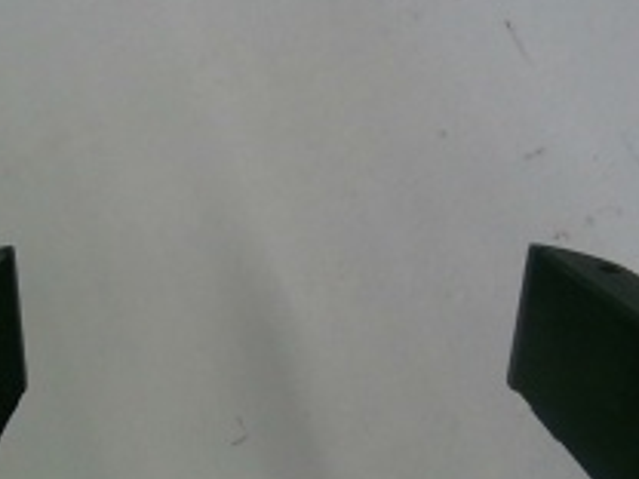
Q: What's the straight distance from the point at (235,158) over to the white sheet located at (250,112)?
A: The distance is about 0.016m.
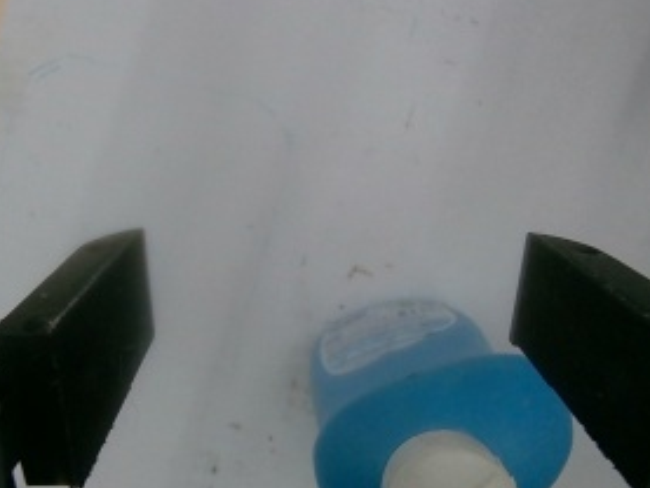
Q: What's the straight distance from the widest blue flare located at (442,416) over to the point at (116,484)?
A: The distance is about 0.261m.
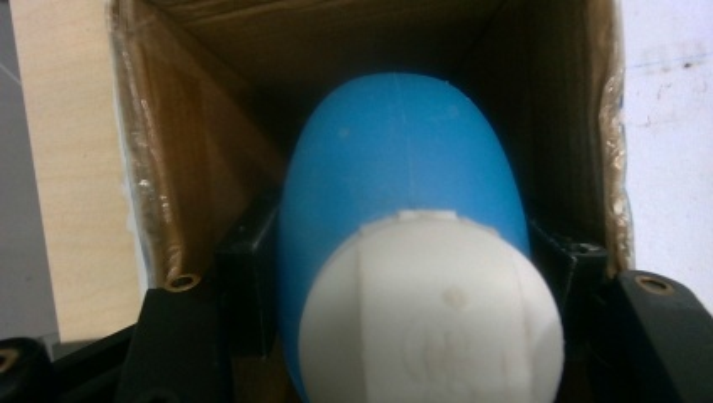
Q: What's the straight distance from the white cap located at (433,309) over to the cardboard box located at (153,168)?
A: The distance is about 0.066m.
